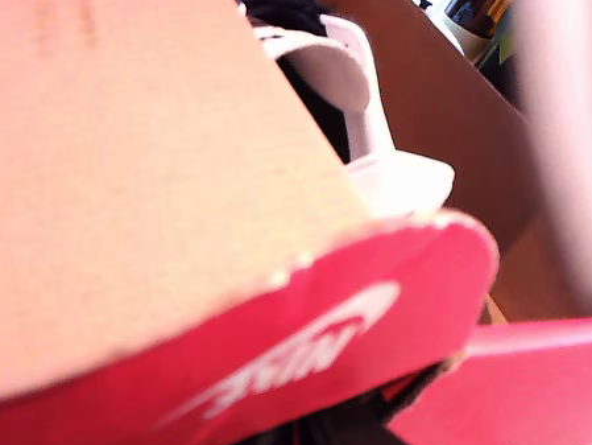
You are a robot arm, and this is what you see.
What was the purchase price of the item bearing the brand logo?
The purchase price cannot be determined from the photo.
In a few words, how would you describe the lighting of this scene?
Bright, with strong highlights
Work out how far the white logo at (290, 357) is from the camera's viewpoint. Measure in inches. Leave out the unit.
3.0
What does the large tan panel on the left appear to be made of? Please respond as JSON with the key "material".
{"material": "cardboard"}
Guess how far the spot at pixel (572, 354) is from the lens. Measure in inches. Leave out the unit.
4.6
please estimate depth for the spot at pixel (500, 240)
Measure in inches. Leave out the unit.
13.0
